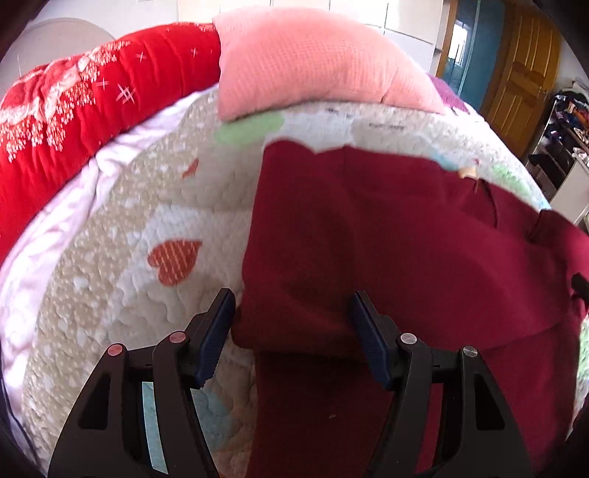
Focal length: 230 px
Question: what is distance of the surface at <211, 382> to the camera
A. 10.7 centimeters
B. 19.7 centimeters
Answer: A

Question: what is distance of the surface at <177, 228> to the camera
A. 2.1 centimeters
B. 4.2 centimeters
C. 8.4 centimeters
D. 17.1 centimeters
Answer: D

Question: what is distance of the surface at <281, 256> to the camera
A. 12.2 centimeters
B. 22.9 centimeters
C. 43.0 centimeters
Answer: A

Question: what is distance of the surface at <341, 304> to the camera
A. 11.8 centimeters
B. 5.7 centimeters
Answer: A

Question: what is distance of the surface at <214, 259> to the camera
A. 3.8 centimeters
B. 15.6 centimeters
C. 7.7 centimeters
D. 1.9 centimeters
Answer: B

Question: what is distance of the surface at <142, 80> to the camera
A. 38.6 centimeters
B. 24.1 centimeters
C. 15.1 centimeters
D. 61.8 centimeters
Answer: B

